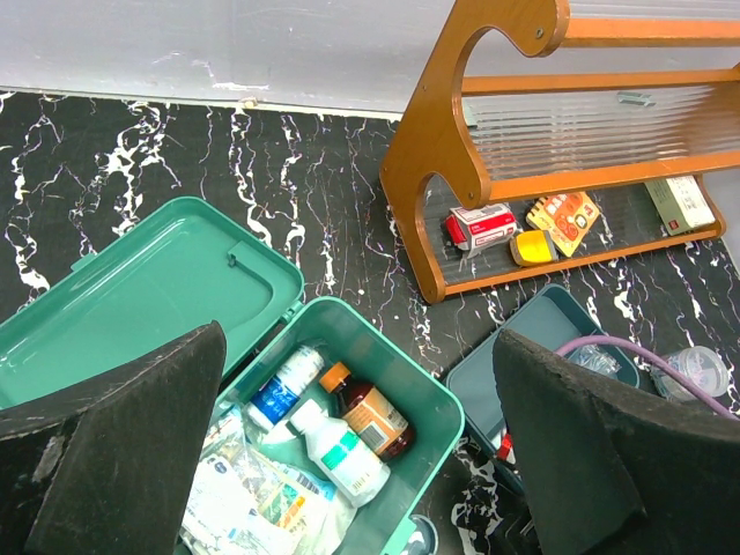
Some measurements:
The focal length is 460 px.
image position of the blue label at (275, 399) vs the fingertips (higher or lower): lower
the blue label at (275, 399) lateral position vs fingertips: 77 mm to the left
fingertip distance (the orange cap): 288 mm
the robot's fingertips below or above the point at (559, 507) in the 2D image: above
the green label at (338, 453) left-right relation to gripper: left
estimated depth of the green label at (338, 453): 392 mm
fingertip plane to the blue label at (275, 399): 101 mm
